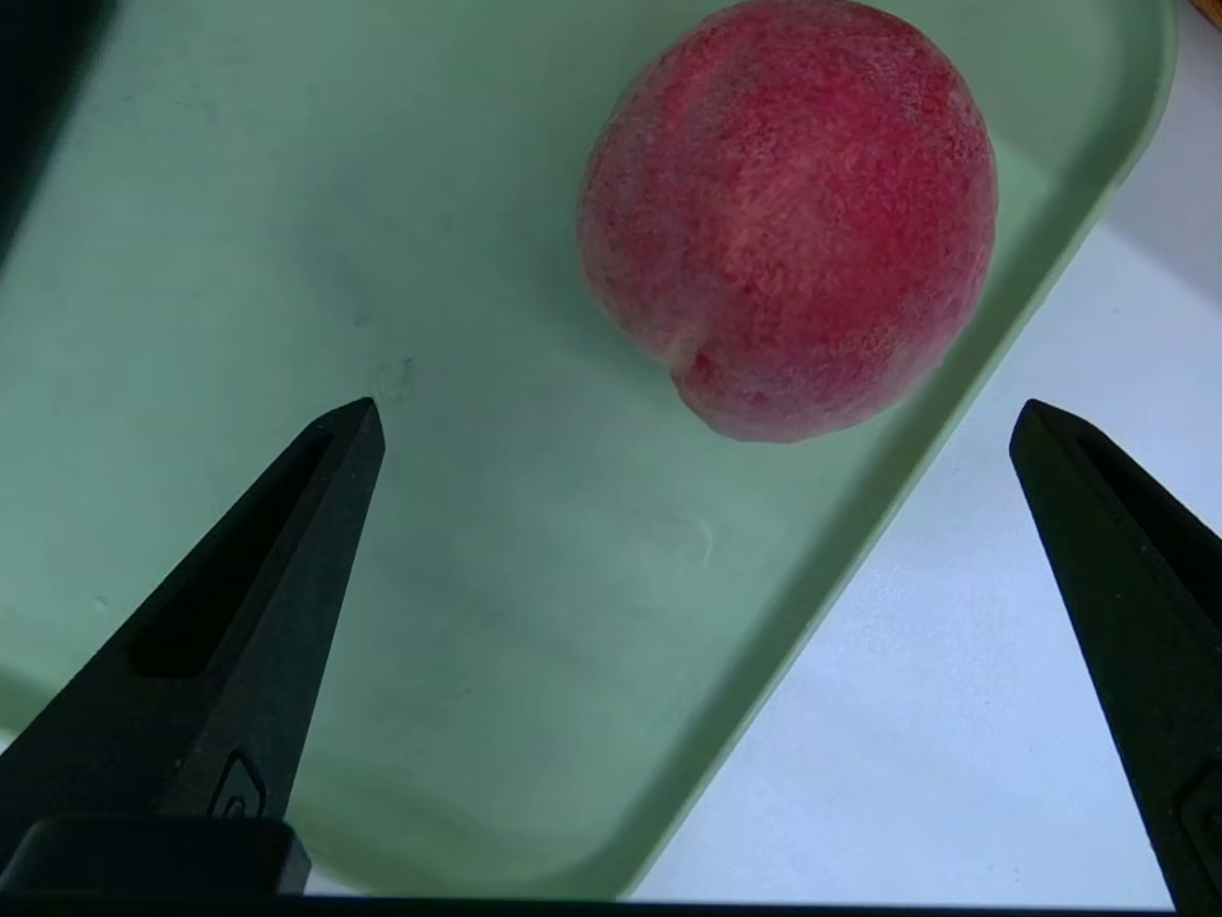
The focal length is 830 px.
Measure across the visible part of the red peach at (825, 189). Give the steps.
Physical span ≈ 6.2 cm
Endpoints: (642, 347), (960, 74)
Span in pixels = √((960 − 642)² + (347 − 74)²) = 419 px
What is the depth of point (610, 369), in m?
0.183
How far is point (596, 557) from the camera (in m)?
0.193
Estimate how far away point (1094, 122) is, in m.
0.180
